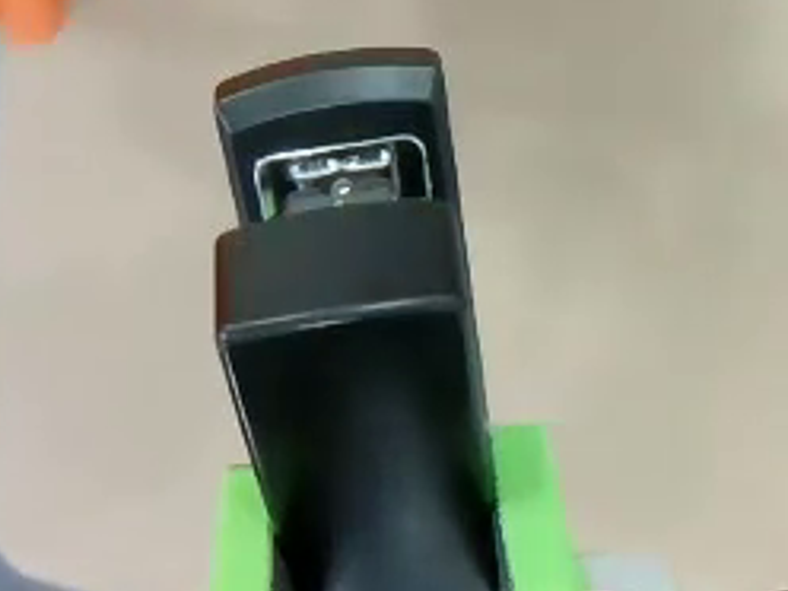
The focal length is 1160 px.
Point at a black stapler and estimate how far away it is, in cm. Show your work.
Location: (354, 382)
Edges: (246, 438), (485, 405)
Apparent size = √((485 − 246)² + (438 − 405)²) = 241 px
Actual size ≈ 2.6 cm
Distance = focal length × actual size ÷ apparent size = 1160 × 2.6 ÷ 241 = 12.5 cm
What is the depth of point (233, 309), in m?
0.117
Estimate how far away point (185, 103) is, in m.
0.581
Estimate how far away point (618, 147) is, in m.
0.539
